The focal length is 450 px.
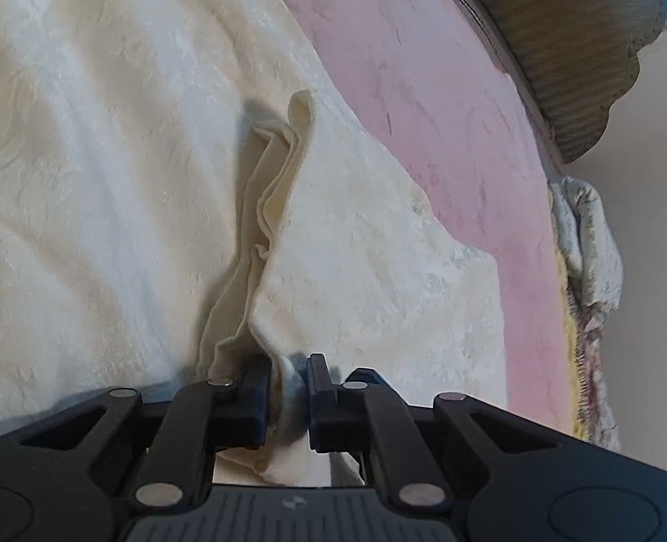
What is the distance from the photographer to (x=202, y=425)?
0.079 m

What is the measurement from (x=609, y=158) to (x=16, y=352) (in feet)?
8.220

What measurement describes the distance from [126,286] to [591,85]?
209.6cm

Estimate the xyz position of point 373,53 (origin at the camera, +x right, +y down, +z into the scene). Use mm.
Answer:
(36, -181, 342)

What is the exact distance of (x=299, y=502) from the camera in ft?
0.199

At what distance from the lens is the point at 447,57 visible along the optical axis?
52.8cm

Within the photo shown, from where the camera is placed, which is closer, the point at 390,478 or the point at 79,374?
the point at 390,478

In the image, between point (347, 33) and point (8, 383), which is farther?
point (347, 33)

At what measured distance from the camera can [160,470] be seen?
0.210 feet

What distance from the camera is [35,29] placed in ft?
0.323

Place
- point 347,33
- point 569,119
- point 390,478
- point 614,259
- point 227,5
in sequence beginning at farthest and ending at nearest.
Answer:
point 569,119 > point 614,259 > point 347,33 > point 227,5 > point 390,478

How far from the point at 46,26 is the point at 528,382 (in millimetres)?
517

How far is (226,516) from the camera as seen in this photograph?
2.21 inches

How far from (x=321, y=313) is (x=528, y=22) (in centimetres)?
170.6

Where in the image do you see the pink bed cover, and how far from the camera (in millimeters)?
[417, 38], 453 millimeters

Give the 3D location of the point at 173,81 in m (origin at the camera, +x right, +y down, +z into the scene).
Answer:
(-0.056, -0.068, 0.142)

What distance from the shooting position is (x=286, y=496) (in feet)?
0.203

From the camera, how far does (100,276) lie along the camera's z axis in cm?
10.9
